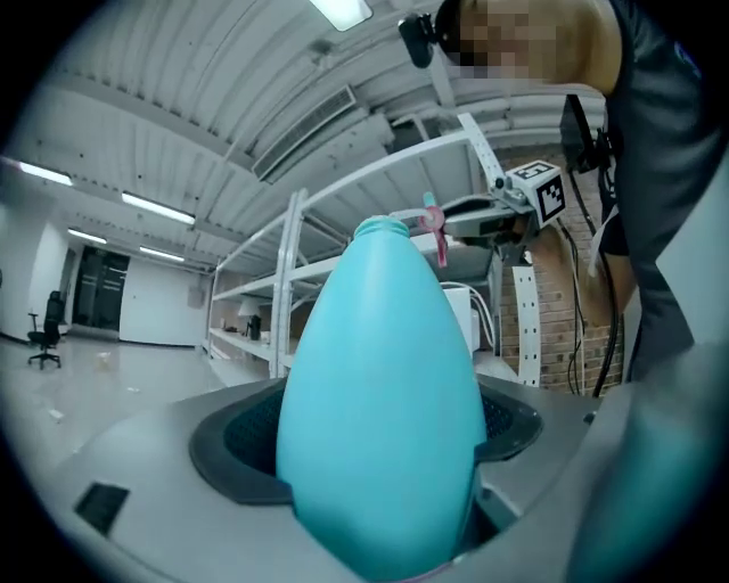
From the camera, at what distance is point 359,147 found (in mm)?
1157

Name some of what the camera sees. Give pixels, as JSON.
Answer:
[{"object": "bottle", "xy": [382, 399]}]

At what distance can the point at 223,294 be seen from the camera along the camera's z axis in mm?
1546

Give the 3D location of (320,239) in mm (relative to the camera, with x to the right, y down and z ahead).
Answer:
(-408, -423, 1357)

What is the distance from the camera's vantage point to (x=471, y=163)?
568 millimetres

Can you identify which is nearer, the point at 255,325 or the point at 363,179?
the point at 363,179

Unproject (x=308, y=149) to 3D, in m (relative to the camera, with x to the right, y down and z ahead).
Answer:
(-0.553, -1.261, 1.233)

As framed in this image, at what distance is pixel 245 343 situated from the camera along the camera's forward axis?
39.85 inches

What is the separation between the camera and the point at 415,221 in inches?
42.74

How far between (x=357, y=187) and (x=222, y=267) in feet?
7.231

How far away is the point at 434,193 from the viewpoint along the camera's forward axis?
31.81 inches

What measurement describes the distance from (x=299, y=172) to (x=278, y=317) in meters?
1.441

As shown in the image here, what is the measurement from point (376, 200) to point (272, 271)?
1899 mm

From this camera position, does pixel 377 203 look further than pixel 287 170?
No

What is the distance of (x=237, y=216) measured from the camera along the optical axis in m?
2.462

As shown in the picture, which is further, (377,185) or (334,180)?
(334,180)

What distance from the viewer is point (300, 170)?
4.569 feet

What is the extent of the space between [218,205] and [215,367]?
243.0cm
